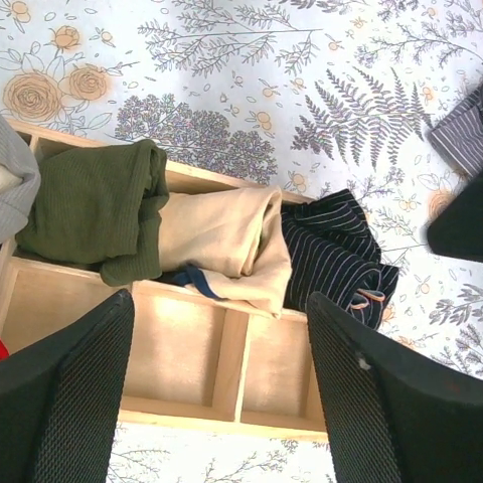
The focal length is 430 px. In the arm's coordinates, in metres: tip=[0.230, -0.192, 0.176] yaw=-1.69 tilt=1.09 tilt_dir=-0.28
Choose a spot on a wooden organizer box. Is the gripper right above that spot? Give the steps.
Wooden organizer box: pixel (221, 372)
Spot straight below the gripper: (154, 317)
Gap right in the picture ≈ 0.047 m
Gap up in the picture ≈ -0.039 m
Picture right, in the arm's axes = (cos(yaw), sin(yaw)) = (cos(-1.69), sin(-1.69)) = (-0.119, -0.993)
Picture up, in the arm's axes = (-sin(yaw), cos(yaw)) = (0.993, -0.119)
Move = gap right × picture right + gap up × picture up = 0.047 × (-0.119, -0.993) + (-0.039) × (0.993, -0.119) = (-0.044, -0.042) m
New position = tip + move = (0.230, -0.192) + (-0.044, -0.042) = (0.186, -0.234) m
Length of the move = √((-0.044)² + (-0.042)²) = 0.061 m
Lined up (within 0.02 m)? 0.061 ≥ 0.02, so no
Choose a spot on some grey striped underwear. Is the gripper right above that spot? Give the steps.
Grey striped underwear: pixel (470, 133)
Spot straight below the gripper: (154, 317)
Gap right in the picture ≈ 0.305 m
Gap up in the picture ≈ 0.184 m
Picture right, in the arm's axes = (cos(yaw), sin(yaw)) = (cos(-1.69), sin(-1.69)) = (-0.119, -0.993)
Picture up, in the arm's axes = (-sin(yaw), cos(yaw)) = (0.993, -0.119)
Move = gap right × picture right + gap up × picture up = 0.305 × (-0.119, -0.993) + 0.184 × (0.993, -0.119) = (0.146, -0.325) m
New position = tip + move = (0.230, -0.192) + (0.146, -0.325) = (0.376, -0.517) m
Length of the move = √(0.146² + (-0.325)²) = 0.356 m
Lined up (within 0.02 m)? 0.356 ≥ 0.02, so no
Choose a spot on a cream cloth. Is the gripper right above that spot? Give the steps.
Cream cloth: pixel (221, 230)
Spot straight below the gripper: (154, 317)
Gap right in the picture ≈ 0.029 m
Gap up in the picture ≈ 0.050 m
Picture right, in the arm's axes = (cos(yaw), sin(yaw)) = (cos(-1.69), sin(-1.69)) = (-0.119, -0.993)
Picture up, in the arm's axes = (-sin(yaw), cos(yaw)) = (0.993, -0.119)
Move = gap right × picture right + gap up × picture up = 0.029 × (-0.119, -0.993) + 0.050 × (0.993, -0.119) = (0.046, -0.035) m
New position = tip + move = (0.230, -0.192) + (0.046, -0.035) = (0.276, -0.227) m
Length of the move = √(0.046² + (-0.035)²) = 0.058 m
Lined up (within 0.02 m)? 0.058 ≥ 0.02, so no
